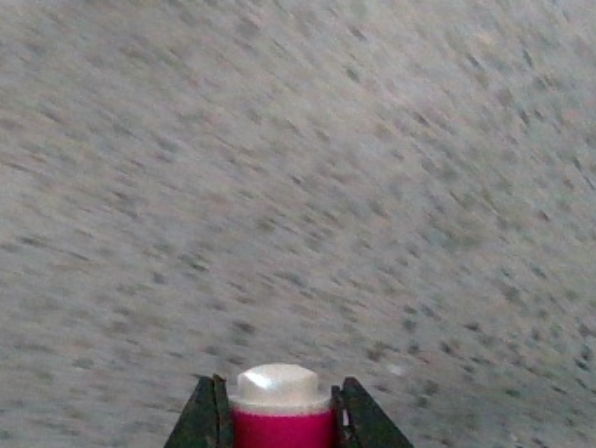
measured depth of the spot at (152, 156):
159 millimetres
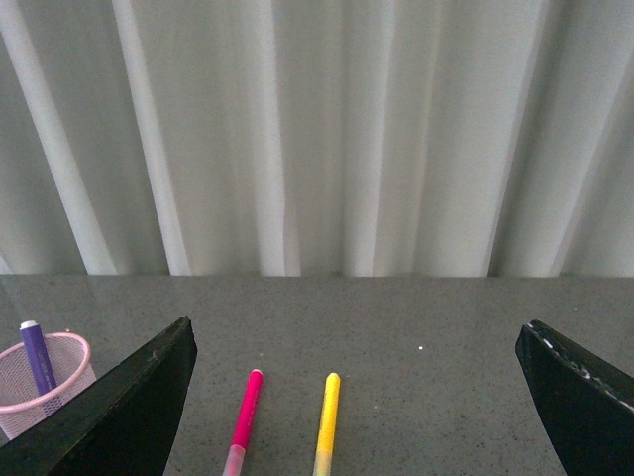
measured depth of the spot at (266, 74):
490 millimetres
